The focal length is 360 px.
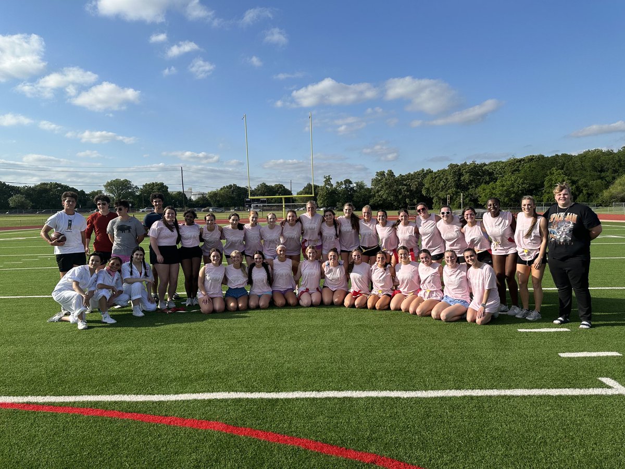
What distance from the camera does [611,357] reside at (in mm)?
3693

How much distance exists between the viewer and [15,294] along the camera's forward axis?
7.13 m

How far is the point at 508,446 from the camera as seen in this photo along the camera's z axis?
7.87 ft

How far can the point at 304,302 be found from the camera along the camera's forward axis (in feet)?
19.4

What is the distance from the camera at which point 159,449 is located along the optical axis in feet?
7.99

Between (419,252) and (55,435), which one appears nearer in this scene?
(55,435)

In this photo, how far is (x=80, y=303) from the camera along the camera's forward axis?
16.6ft

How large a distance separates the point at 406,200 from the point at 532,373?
69.8 m

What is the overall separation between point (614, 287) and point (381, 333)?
518 centimetres

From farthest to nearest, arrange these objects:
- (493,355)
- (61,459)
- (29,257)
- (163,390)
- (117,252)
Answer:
(29,257) > (117,252) > (493,355) > (163,390) > (61,459)

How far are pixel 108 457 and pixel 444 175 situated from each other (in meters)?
70.4

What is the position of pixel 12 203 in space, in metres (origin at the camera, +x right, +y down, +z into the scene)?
(-60.78, -6.28, 73.62)

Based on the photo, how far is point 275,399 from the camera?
3.03 meters

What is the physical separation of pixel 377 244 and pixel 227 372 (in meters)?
3.69

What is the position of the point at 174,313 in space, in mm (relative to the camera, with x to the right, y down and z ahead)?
(-2174, 1254, 5730)

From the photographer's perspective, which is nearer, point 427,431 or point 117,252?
point 427,431

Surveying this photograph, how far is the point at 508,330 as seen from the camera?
4.57m

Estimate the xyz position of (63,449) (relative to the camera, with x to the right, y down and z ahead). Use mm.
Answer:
(-1680, 1452, 2447)

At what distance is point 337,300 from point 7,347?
433 cm

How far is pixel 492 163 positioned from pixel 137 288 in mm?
77023

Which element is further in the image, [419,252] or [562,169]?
[562,169]

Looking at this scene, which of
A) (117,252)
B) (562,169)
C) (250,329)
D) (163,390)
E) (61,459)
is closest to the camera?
(61,459)

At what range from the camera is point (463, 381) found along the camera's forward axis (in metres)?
3.26
